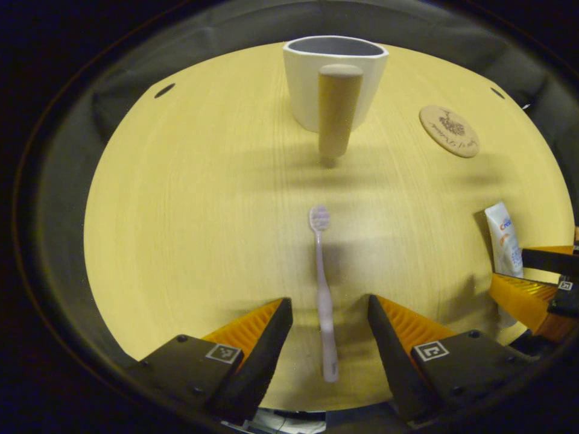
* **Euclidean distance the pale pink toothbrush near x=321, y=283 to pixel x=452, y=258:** 4.6 in
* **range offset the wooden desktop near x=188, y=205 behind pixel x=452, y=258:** 1.9 in
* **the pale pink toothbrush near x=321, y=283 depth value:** 5.1 in
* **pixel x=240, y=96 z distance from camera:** 7.7 in
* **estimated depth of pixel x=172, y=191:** 6.9 in
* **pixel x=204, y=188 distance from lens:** 6.6 in
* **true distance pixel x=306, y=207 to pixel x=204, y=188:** 3.9 in
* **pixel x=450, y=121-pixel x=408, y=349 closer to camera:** Pixel x=408, y=349
